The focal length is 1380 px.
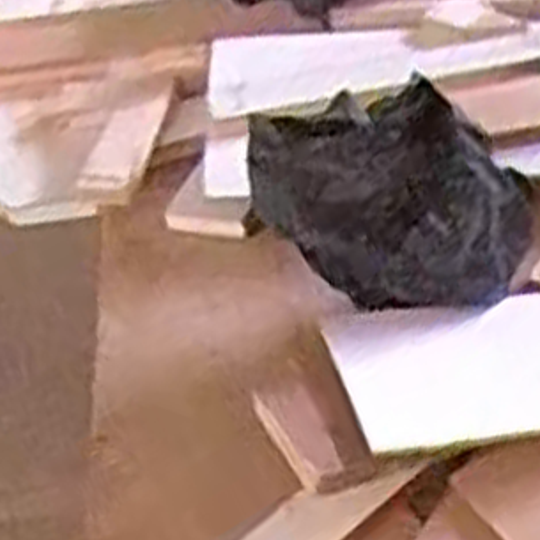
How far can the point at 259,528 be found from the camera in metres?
0.836

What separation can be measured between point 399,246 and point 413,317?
4.9 cm

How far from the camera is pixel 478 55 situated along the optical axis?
115.9 cm

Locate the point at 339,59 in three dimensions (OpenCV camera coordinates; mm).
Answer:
(59, -176, 1180)

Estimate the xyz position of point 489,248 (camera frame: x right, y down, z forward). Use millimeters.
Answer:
(149, -15, 939)

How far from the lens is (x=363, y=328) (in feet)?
3.056

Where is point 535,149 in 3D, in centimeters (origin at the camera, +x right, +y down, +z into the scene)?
(19.9, -9.0, 103.4)

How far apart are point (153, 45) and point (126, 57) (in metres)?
0.036

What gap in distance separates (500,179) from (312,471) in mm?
259

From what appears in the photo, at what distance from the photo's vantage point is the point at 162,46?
1.344m

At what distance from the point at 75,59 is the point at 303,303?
472 mm

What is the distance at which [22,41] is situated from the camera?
4.349 feet

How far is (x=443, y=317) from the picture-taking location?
931 mm

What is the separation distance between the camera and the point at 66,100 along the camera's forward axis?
1.299 m

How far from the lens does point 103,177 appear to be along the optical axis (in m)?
1.178

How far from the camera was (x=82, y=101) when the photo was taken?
1.296 m

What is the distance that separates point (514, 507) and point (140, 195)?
490 millimetres
